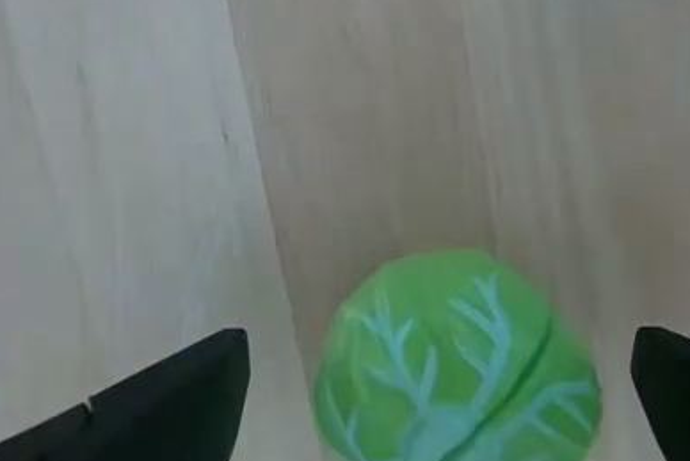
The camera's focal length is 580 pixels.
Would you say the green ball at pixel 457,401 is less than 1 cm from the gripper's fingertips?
no
